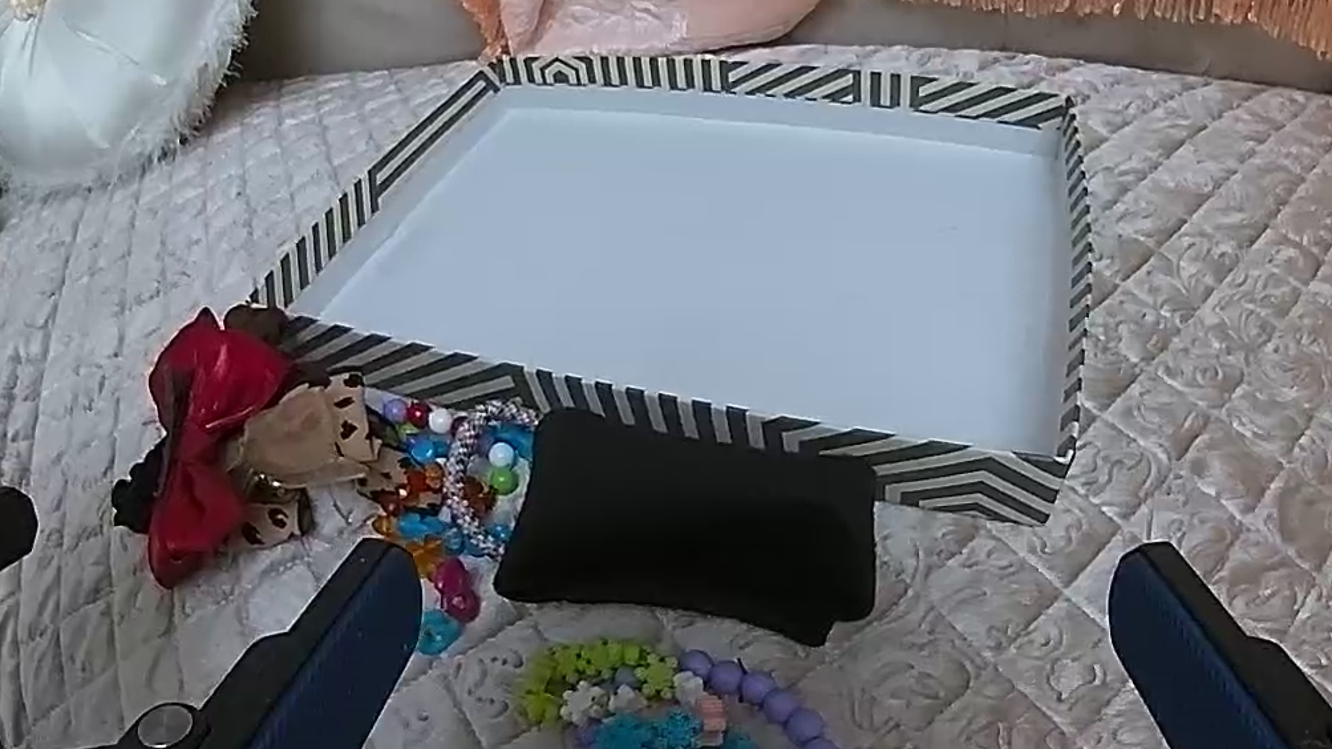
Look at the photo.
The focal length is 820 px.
Operator: Checking: how far is the striped tray at (918, 474) from the black velvet cushion at (630, 515)?
Robot: 87mm
Operator: How long do you think the black velvet cushion at (630, 515) is?
Robot: 100mm
Operator: Not the length, the width: how wide is the black velvet cushion at (630, 515)?
Robot: 48mm
